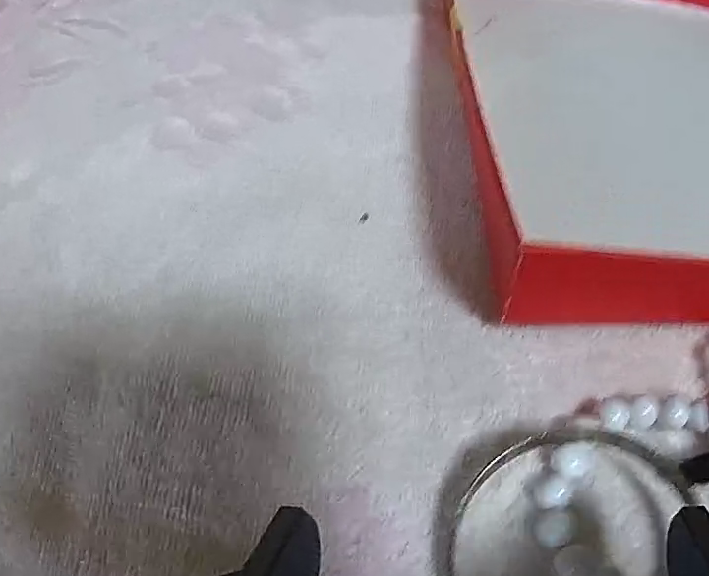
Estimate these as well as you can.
1. Relative to the camera, is the spot at (534, 47) nearer than the spot at (286, 453)?
A: No
B: Yes
A
2. Quick check: how far is the spot at (300, 298) from the spot at (534, 47)?
A: 0.098 m
B: 0.187 m
B
3. What depth does the camera see the spot at (552, 67) at?
A: 0.557 m
B: 0.263 m
B
4. How far away does the spot at (296, 377) sit from the point where this was shot?
A: 0.163 m
B: 0.090 m
A
5. As seen in the photo, which lies farther from the camera: the spot at (481, 153) or the spot at (598, 543)?
A: the spot at (481, 153)
B: the spot at (598, 543)
A
